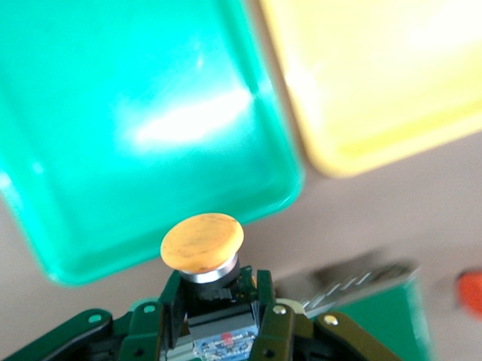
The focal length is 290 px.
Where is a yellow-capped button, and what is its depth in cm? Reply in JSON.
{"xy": [202, 242], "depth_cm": 13.7}
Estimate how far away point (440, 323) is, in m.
0.333
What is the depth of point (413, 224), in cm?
31.1
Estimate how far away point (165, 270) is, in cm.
29.8
